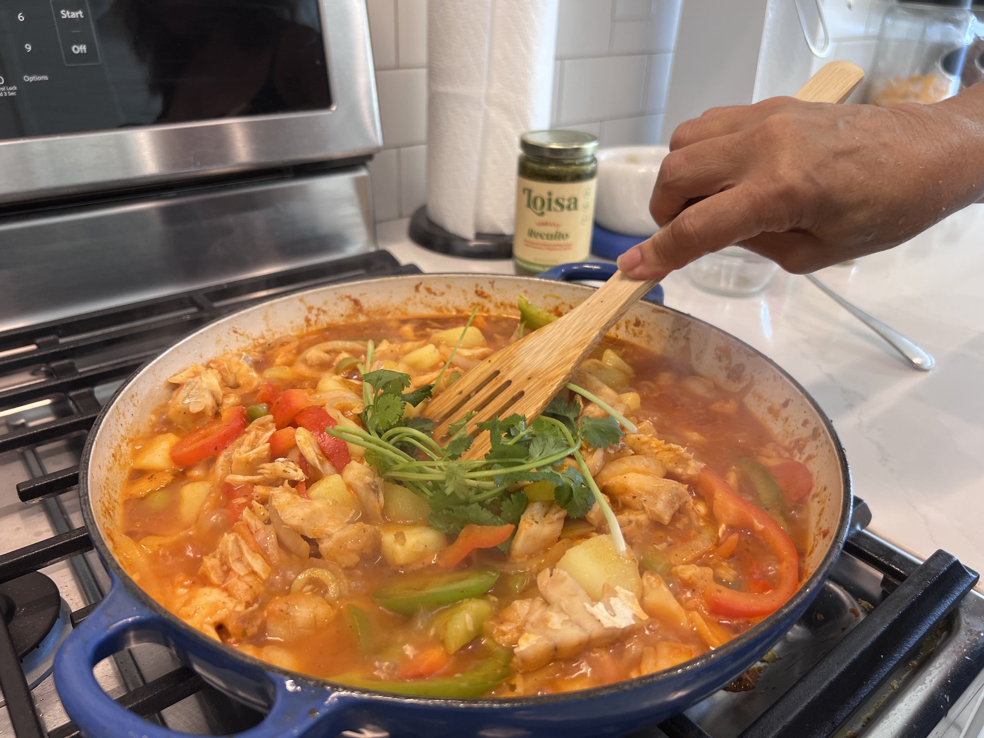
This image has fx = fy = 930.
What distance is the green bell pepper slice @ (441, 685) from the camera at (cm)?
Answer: 31.5
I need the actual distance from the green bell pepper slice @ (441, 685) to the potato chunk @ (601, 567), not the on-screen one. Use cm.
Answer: 8.4
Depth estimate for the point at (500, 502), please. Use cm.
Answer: 38.1
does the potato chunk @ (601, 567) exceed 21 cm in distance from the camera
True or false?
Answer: True
